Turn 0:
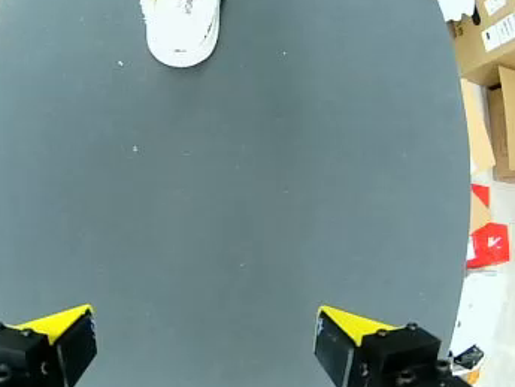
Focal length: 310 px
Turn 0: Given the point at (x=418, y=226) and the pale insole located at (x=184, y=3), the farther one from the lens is the point at (x=418, y=226).
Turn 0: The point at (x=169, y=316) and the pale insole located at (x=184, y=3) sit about 13.8 inches from each other.
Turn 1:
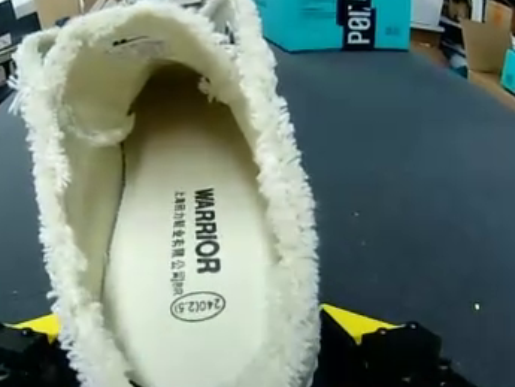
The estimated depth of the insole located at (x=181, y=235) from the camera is 4.4 inches.
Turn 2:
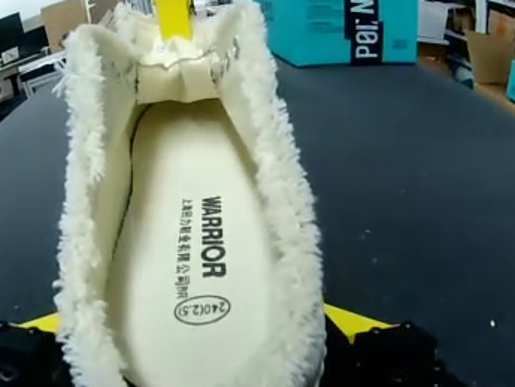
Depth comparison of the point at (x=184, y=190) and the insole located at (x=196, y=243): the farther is the point at (x=184, y=190).
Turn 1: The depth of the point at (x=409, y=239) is 5.7 inches.
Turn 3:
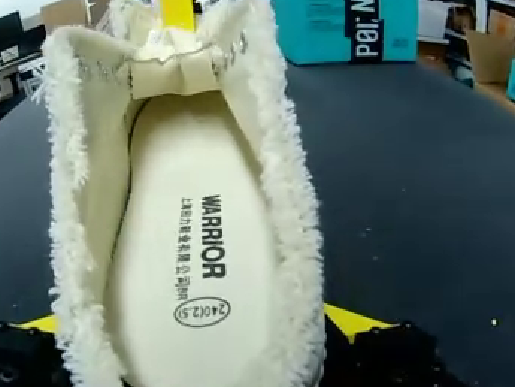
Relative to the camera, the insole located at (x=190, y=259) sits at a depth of 4.1 inches.
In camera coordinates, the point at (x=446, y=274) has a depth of 4.9 inches.
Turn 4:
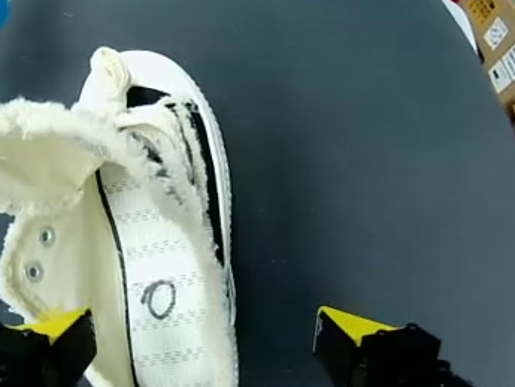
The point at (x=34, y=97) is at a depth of 8.9 inches.
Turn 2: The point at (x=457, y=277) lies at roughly 4.8 inches from the camera.
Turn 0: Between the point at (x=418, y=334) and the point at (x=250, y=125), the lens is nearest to the point at (x=418, y=334).
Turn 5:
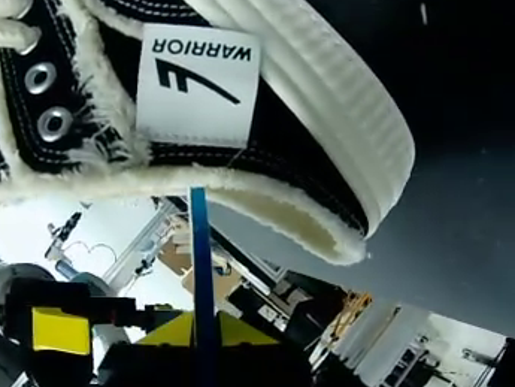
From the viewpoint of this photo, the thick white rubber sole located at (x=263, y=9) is 3.5 inches away.
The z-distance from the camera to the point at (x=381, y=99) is 4.1 inches.
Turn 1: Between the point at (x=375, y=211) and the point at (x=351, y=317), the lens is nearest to the point at (x=351, y=317).
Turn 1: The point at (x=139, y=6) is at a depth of 3.1 inches.
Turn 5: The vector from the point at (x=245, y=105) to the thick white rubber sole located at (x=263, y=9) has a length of 1.3 inches.
